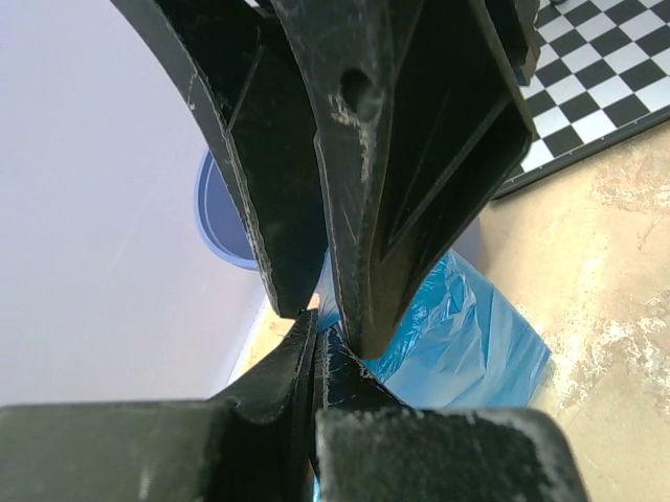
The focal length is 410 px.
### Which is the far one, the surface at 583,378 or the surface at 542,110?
The surface at 542,110

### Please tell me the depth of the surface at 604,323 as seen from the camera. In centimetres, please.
Around 42 cm

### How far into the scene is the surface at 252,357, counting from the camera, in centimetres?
Around 65 cm

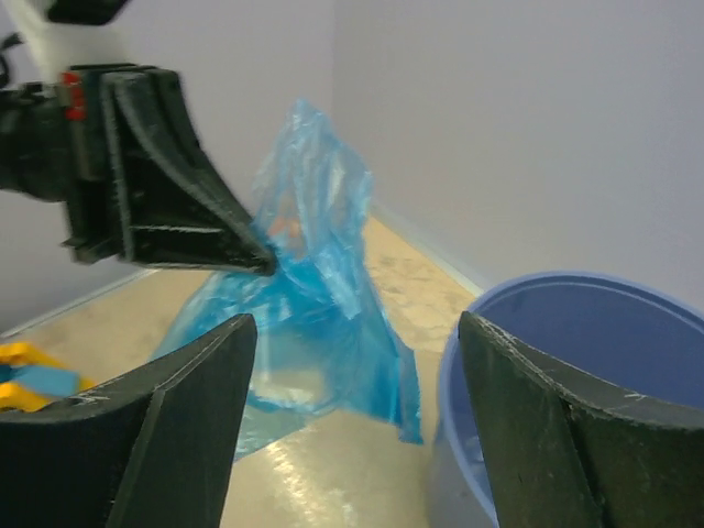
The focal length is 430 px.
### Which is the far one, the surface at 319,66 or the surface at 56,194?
The surface at 319,66

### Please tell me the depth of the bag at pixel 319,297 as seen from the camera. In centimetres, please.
Around 25 cm

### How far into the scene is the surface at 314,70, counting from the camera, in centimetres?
Around 77 cm

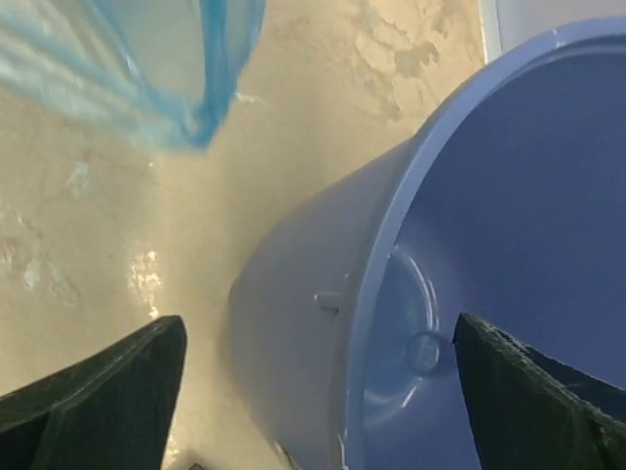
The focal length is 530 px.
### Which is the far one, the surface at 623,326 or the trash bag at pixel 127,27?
The trash bag at pixel 127,27

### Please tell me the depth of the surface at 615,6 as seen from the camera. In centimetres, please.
Around 42 cm

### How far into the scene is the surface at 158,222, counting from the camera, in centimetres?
Around 38 cm

